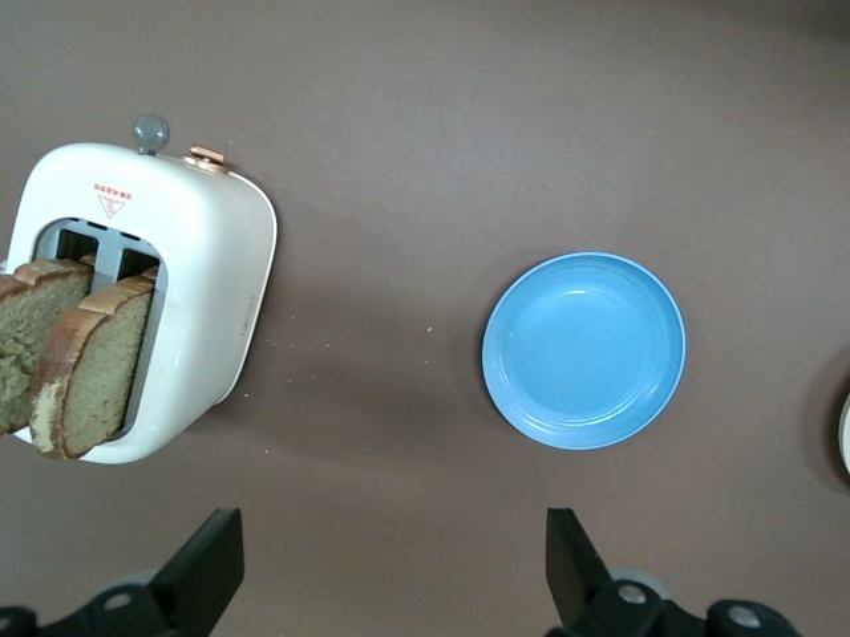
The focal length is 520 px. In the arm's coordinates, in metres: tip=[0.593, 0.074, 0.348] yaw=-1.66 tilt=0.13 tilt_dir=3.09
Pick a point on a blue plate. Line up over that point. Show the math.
Blue plate: at (586, 335)
Spot straight below the gripper: (416, 307)
Gap right in the picture ≈ 0.169 m
Gap up in the picture ≈ -0.031 m
Picture right, in the arm's axes = (cos(yaw), sin(yaw)) = (cos(-1.66), sin(-1.66)) = (-0.089, -0.996)
Picture up, in the arm's axes = (-sin(yaw), cos(yaw)) = (0.996, -0.089)
Move = gap right × picture right + gap up × picture up = 0.169 × (-0.089, -0.996) + (-0.031) × (0.996, -0.089) = (-0.046, -0.166) m
Target = tip + move = (0.593, 0.074) + (-0.046, -0.166) = (0.547, -0.092) m
Distance to move = √((-0.046)² + (-0.166)²) = 0.172 m
Lined up before the move (within 0.02 m)? 0.172 ≥ 0.02, so no
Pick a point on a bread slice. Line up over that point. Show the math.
Bread slice: at (84, 374)
Spot straight below the gripper: (416, 307)
Gap right in the picture ≈ -0.189 m
Gap up in the picture ≈ 0.007 m (measured parallel to the ground, though from here the point appears below the landing spot)
Picture right, in the arm's axes = (cos(yaw), sin(yaw)) = (cos(-1.66), sin(-1.66)) = (-0.089, -0.996)
Picture up, in the arm's axes = (-sin(yaw), cos(yaw)) = (0.996, -0.089)
Move = gap right × picture right + gap up × picture up = -0.189 × (-0.089, -0.996) + 0.007 × (0.996, -0.089) = (0.024, 0.188) m
Target = tip + move = (0.593, 0.074) + (0.024, 0.188) = (0.617, 0.262) m
Distance to move = √(0.024² + 0.188²) = 0.190 m
Lined up before the move (within 0.02 m)? 0.190 ≥ 0.02, so no
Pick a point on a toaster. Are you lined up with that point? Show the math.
Toaster: at (142, 209)
Spot straight below the gripper: (416, 307)
Gap right in the picture ≈ -0.174 m
Gap up in the picture ≈ 0.101 m
Picture right, in the arm's axes = (cos(yaw), sin(yaw)) = (cos(-1.66), sin(-1.66)) = (-0.089, -0.996)
Picture up, in the arm's axes = (-sin(yaw), cos(yaw)) = (0.996, -0.089)
Move = gap right × picture right + gap up × picture up = -0.174 × (-0.089, -0.996) + 0.101 × (0.996, -0.089) = (0.116, 0.164) m
Target = tip + move = (0.593, 0.074) + (0.116, 0.164) = (0.709, 0.238) m
Distance to move = √(0.116² + 0.164²) = 0.201 m
Lined up (within 0.02 m)? 0.201 ≥ 0.02, so no
